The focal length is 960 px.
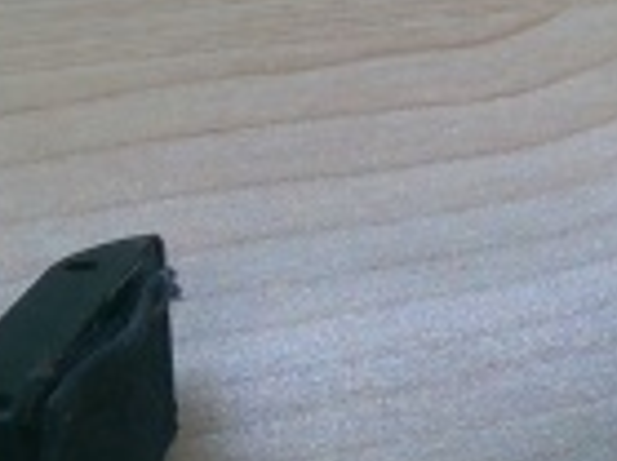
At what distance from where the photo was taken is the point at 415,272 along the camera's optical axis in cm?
11.9

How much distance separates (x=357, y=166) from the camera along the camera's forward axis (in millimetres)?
126

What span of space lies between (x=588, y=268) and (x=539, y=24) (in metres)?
0.040

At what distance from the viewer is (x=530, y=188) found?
0.408 ft

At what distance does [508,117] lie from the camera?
13.0 cm

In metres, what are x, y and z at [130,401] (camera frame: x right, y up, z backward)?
(-0.015, -0.014, -0.082)

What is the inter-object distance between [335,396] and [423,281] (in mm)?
18

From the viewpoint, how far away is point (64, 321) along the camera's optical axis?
7.7 centimetres

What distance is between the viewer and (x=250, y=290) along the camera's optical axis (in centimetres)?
11.8

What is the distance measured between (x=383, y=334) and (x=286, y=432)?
17 millimetres

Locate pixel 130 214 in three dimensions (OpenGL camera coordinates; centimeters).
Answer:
(-2.2, 0.2, -12.3)

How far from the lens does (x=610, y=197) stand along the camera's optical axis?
4.86 inches

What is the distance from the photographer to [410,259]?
0.392ft

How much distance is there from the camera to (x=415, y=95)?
13.2cm

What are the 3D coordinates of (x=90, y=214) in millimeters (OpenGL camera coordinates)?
(-27, 2, -123)

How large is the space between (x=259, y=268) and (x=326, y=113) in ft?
0.082
